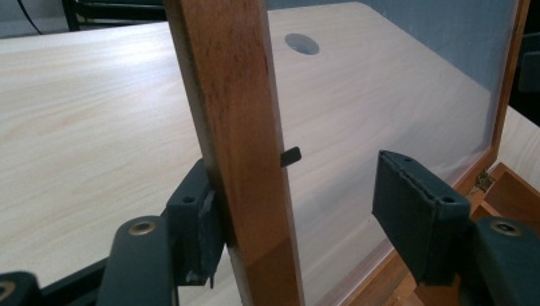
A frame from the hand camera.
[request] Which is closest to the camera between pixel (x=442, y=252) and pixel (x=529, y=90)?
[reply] Looks like pixel (x=442, y=252).
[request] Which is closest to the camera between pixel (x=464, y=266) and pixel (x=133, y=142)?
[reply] Looks like pixel (x=464, y=266).
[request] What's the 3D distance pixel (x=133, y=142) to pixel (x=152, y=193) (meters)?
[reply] ~0.048 meters
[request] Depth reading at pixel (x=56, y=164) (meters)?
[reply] Pixel (x=56, y=164) sits about 0.199 meters away.
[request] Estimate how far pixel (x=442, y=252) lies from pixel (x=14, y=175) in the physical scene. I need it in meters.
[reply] I'd say 0.237 meters.
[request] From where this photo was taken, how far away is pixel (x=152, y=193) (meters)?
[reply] Roughly 0.204 meters.
